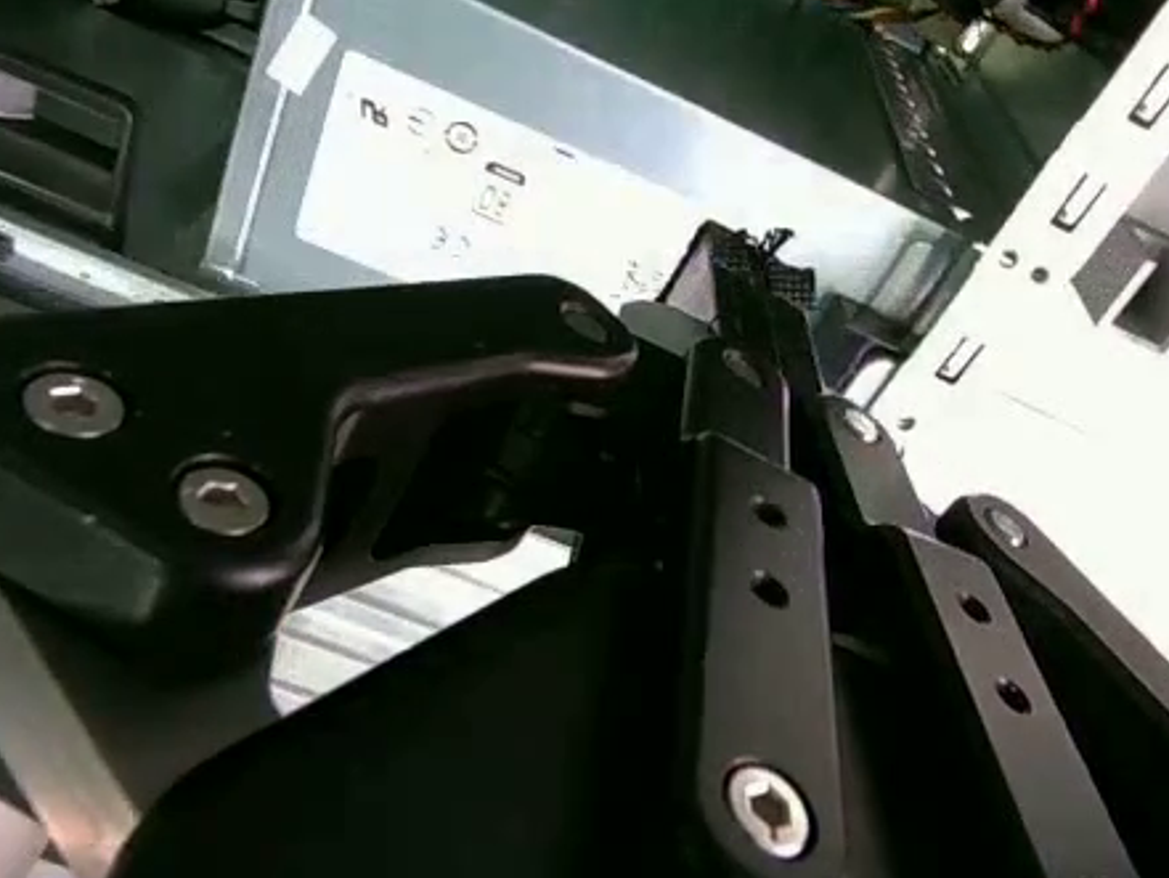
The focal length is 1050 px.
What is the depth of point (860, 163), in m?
0.214
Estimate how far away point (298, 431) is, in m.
0.080
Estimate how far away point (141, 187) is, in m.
0.231
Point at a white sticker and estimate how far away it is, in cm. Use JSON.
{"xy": [308, 43], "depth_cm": 19.4}
